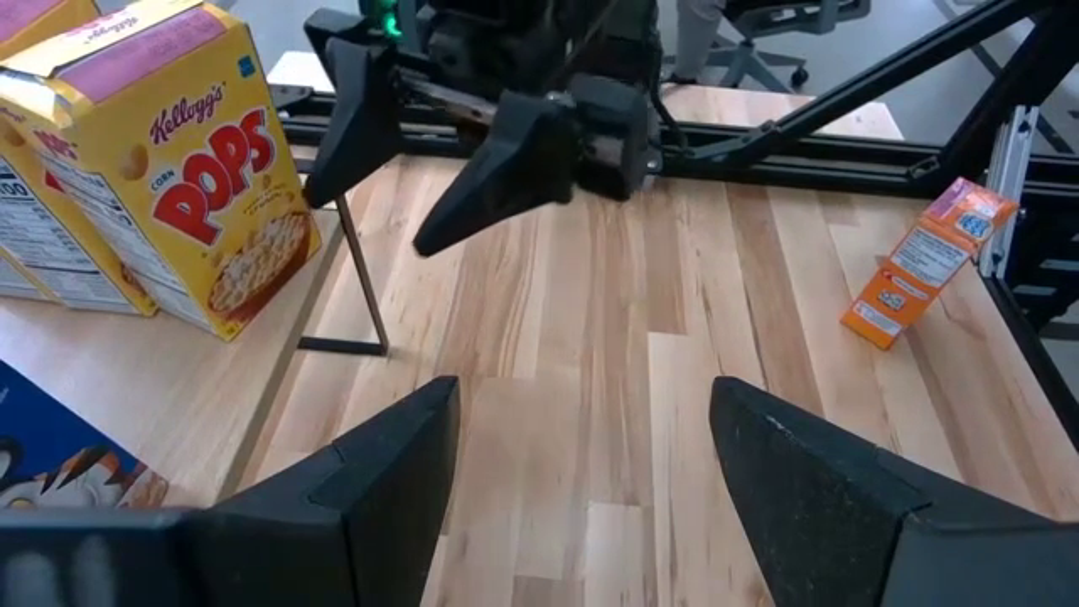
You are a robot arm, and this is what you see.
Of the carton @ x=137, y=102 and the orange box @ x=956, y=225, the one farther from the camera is the orange box.
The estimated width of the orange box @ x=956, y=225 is 4 cm.
